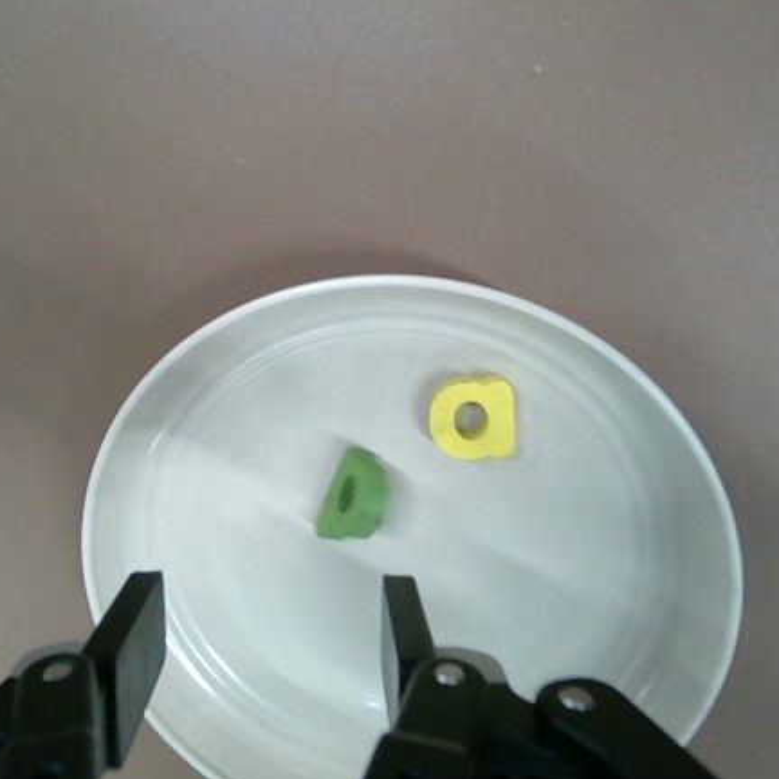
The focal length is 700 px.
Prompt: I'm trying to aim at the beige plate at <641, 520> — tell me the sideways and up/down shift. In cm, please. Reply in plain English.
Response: Depth aside, aligning with the beige plate at <641, 520> needs a move of 10.7 cm to the right and 0.6 cm up.

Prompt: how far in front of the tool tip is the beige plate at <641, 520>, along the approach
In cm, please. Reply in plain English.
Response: The forward distance from the fingertips along the approach axis to the beige plate at <641, 520> is 4.5 cm.

